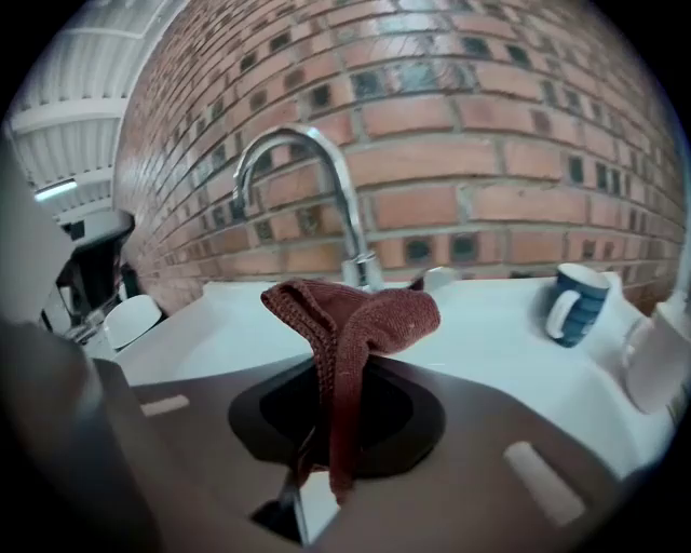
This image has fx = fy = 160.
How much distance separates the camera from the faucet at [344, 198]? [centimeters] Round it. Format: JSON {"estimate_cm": 15}
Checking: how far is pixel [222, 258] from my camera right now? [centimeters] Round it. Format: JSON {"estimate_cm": 37}
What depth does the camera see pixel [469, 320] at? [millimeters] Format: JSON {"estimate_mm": 176}
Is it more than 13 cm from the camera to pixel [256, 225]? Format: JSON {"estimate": true}
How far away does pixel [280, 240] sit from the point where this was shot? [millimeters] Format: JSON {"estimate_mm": 286}
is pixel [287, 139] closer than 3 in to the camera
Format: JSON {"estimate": false}
